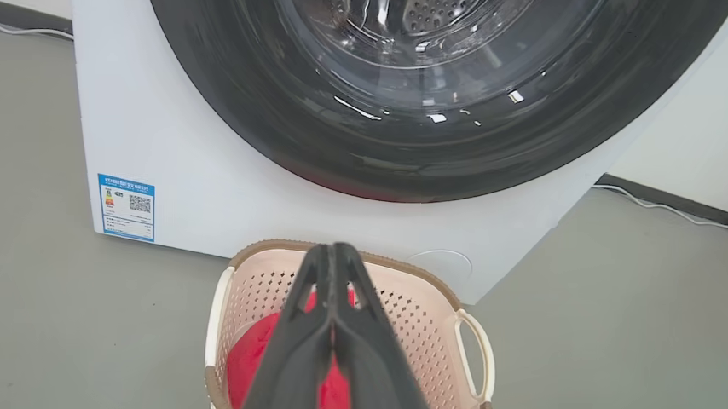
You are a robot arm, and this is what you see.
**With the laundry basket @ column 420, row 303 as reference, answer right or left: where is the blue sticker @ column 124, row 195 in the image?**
left

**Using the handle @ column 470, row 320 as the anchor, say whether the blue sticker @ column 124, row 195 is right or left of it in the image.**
left

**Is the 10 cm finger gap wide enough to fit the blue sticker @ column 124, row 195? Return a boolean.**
true

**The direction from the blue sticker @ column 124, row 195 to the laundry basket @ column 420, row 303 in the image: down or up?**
down

